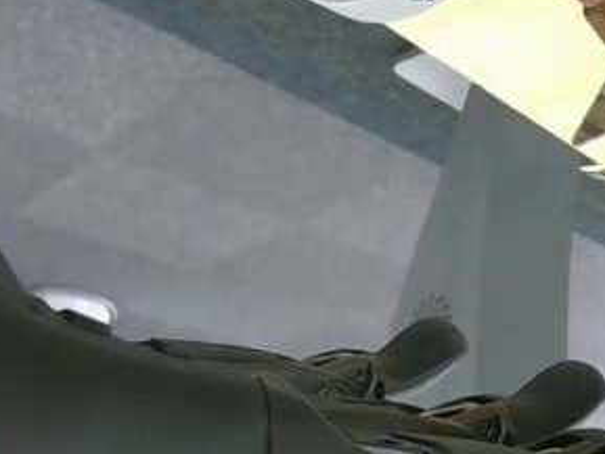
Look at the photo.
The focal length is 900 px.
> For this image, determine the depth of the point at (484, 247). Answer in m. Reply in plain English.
The point at (484, 247) sits about 1.33 m away.
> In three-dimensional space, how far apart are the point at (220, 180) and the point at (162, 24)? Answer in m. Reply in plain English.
About 0.63 m apart.
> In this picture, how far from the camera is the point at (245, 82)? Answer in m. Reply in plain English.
It's roughly 1.86 m from the lens.
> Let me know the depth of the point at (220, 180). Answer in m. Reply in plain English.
Roughly 2.30 m.
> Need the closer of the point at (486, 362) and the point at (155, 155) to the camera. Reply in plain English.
It's the point at (486, 362).
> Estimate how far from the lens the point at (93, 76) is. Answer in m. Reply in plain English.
1.94 m.
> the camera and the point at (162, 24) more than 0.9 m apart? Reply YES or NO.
YES.
